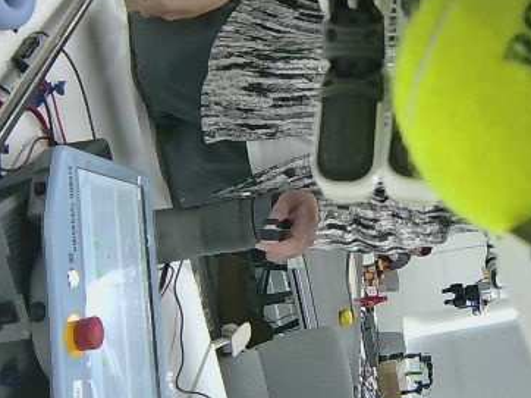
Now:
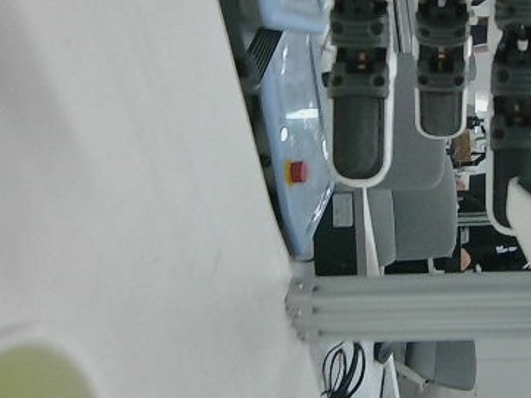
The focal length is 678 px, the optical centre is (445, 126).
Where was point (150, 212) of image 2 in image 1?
out of view
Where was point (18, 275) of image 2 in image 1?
out of view
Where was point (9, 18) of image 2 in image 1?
out of view
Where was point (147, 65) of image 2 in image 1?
out of view
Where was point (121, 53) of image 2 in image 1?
out of view
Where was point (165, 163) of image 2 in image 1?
out of view
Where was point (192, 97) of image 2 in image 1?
out of view
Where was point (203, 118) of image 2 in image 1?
out of view
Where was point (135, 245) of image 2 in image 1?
out of view
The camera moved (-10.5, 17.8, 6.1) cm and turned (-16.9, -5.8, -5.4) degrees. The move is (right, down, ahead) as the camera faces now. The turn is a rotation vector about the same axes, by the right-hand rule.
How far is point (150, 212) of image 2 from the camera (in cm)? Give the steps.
Match in image 1: out of view, so can't triangulate
Estimated depth ≈ 42.3 cm
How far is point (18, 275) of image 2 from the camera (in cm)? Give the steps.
Match in image 1: out of view, so can't triangulate
Estimated depth ≈ 30.3 cm
